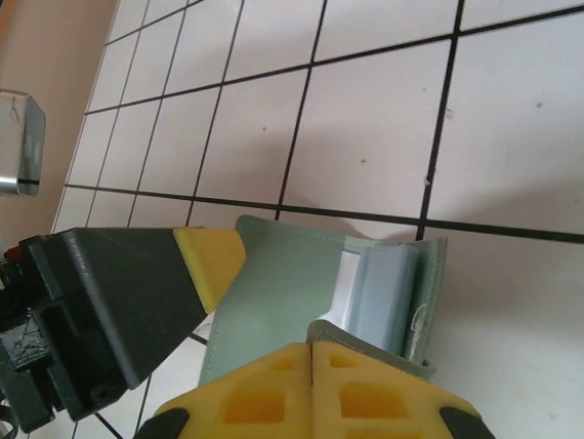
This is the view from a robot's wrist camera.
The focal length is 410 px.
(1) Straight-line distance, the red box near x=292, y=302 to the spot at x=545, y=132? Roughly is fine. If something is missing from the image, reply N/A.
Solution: N/A
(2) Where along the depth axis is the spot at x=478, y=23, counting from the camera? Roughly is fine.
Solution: The spot at x=478, y=23 sits 20 centimetres from the camera.
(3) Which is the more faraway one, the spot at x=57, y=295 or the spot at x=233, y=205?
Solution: Of the spot at x=57, y=295 and the spot at x=233, y=205, the more remote from the camera is the spot at x=233, y=205.
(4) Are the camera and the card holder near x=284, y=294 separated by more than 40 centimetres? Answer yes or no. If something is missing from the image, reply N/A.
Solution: no
